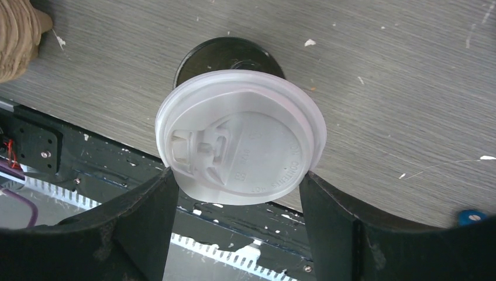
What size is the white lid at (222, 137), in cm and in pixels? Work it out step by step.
Actual span ≈ 8.8 cm
Endpoints: (156, 137), (326, 137)
Apparent span = 326 - 156 = 170 px
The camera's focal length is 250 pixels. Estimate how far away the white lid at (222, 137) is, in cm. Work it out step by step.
Depth = focal length * actual span / apparent span = 250 * 8.8 / 170 = 12.9 cm
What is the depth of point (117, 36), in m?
0.277
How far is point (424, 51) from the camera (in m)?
0.241
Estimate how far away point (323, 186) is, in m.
0.111
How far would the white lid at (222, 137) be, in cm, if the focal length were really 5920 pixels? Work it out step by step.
Depth = focal length * actual span / apparent span = 5920 * 8.8 / 170 = 306.4 cm
